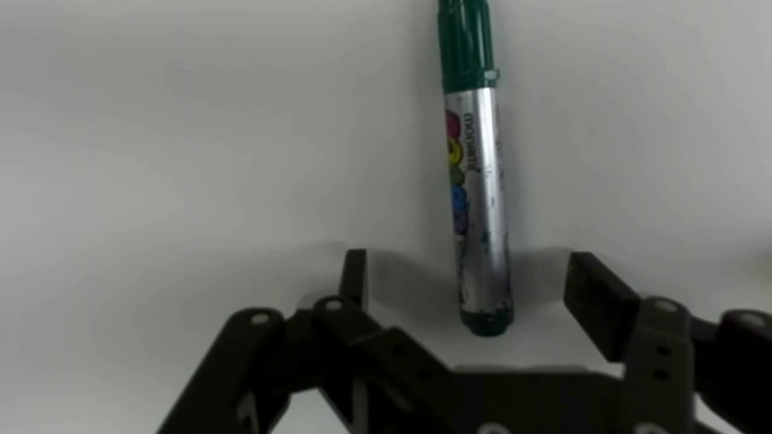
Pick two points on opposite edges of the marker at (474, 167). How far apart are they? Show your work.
True span ≈ 1.8 cm
Opposite edges: (449, 169), (503, 165)
Apparent span = √((503 − 449)² + (169 − 165)²) = 54 px
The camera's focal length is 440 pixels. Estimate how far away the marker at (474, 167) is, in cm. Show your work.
Depth = focal length × true span / apparent span = 440 × 1.8 / 54 = 14.7 cm
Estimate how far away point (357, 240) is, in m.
0.171
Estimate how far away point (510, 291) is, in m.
0.158
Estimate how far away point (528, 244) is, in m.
0.167
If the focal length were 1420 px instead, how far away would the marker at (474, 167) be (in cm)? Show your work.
Depth = focal length × true span / apparent span = 1420 × 1.8 / 54 = 47.3 cm
